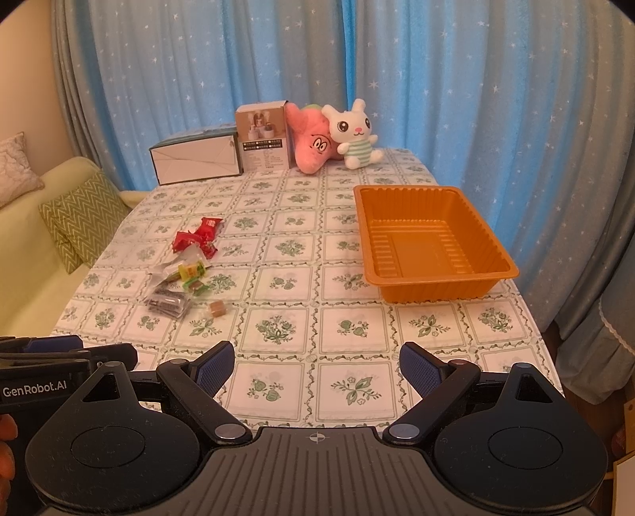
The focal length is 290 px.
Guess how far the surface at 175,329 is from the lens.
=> 15 in
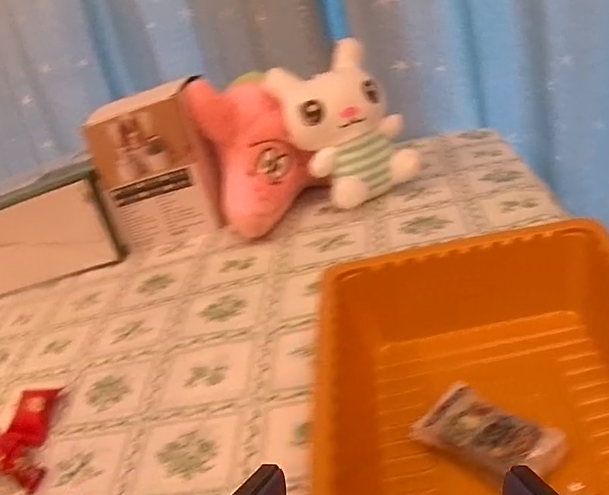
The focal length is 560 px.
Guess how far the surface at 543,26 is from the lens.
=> 30 in
